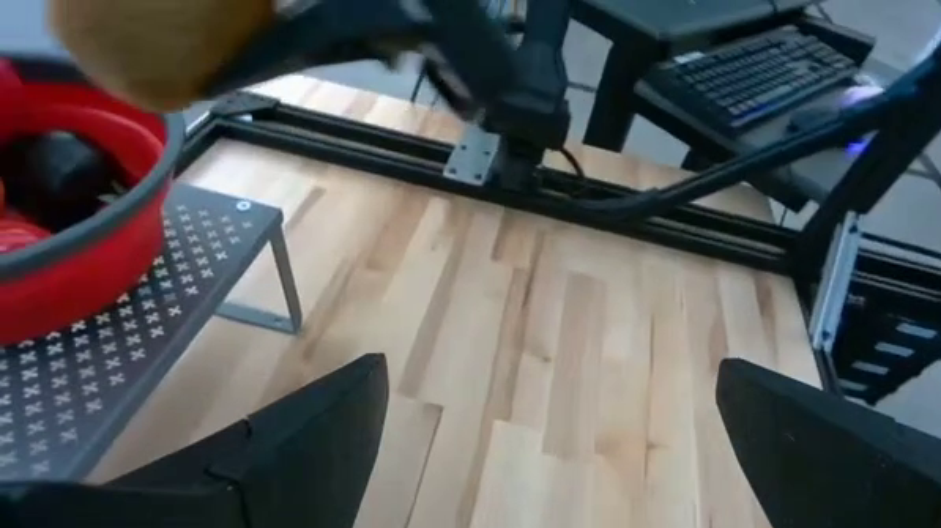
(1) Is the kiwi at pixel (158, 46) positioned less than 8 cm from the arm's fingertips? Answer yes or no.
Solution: no
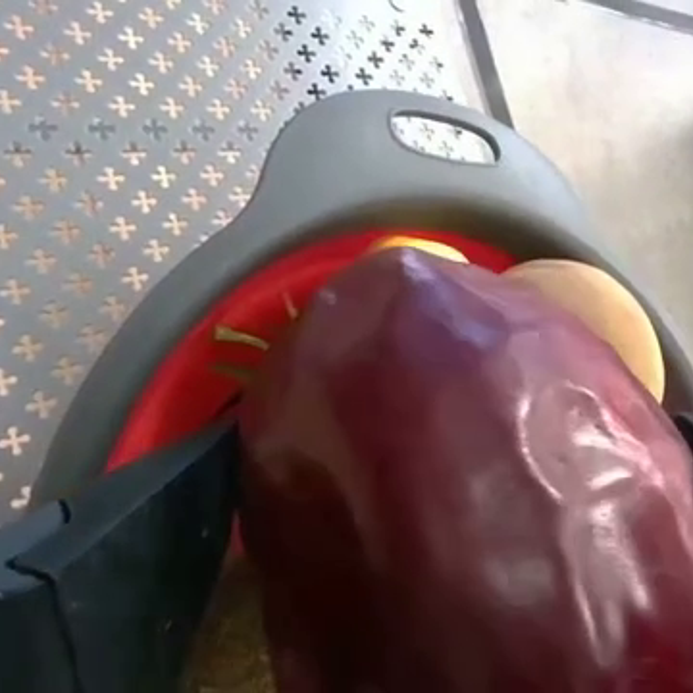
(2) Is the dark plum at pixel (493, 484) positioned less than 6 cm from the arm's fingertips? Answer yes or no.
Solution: yes
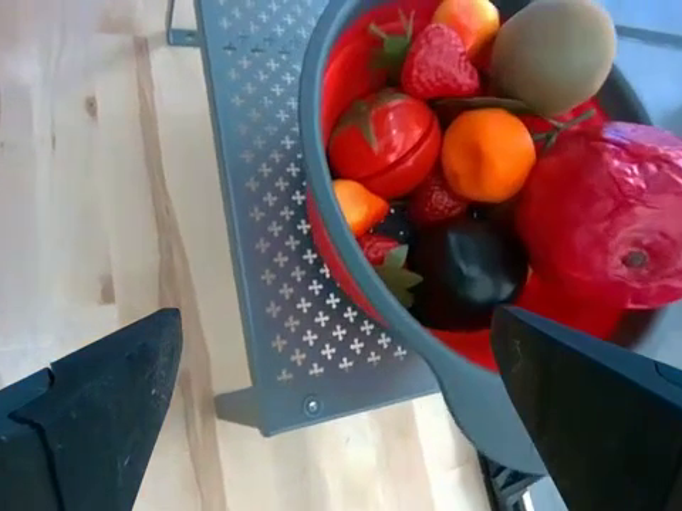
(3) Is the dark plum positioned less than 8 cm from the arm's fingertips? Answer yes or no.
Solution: no
